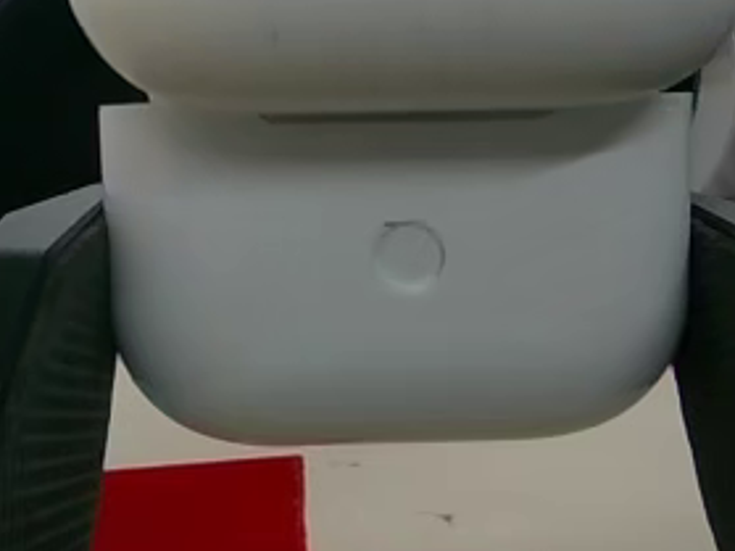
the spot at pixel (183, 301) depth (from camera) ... 8.7cm
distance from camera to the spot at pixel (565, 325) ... 8.6cm
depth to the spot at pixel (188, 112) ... 8.4cm
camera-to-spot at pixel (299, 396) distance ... 8.9cm
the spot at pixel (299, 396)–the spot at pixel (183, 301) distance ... 1.3cm
